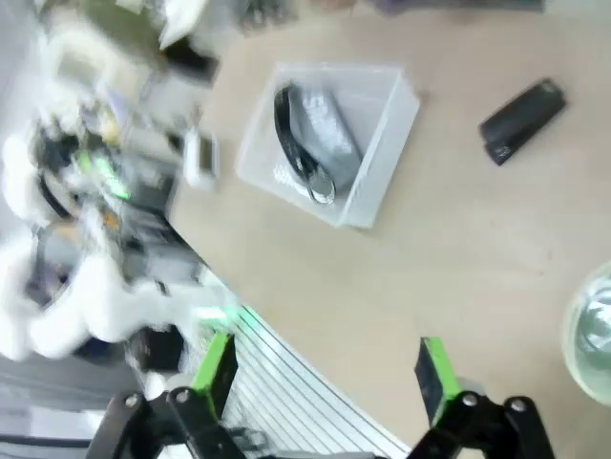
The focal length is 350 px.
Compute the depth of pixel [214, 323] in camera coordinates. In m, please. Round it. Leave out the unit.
0.92
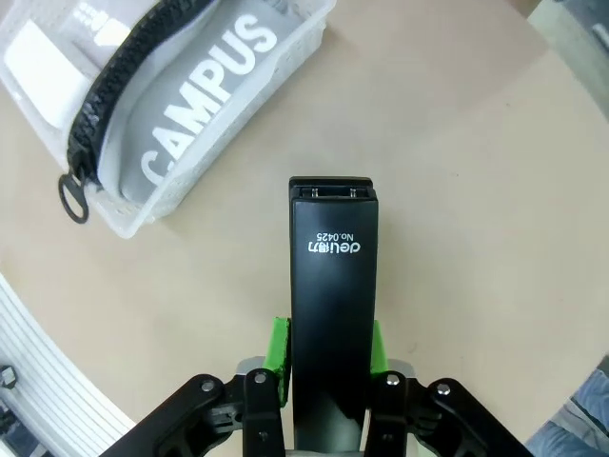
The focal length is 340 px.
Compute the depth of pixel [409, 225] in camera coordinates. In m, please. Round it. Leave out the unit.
0.27
